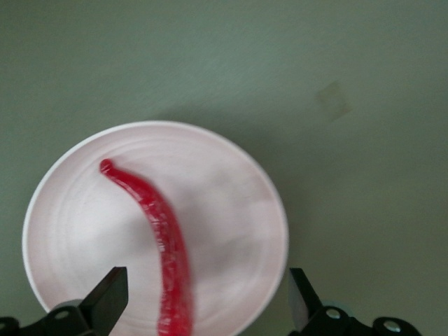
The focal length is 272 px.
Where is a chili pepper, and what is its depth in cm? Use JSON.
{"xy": [161, 237], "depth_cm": 21.7}
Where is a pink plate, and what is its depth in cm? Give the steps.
Position in the image: (70, 210)
Edges: (23, 229), (287, 229)
Apparent span = 287 - 23 = 264 px
Actual span ≈ 19.6 cm
Depth = focal length · actual span / apparent span = 272 · 19.6 / 264 = 20.2 cm
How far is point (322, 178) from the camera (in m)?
0.234
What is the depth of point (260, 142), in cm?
22.4
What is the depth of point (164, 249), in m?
0.219
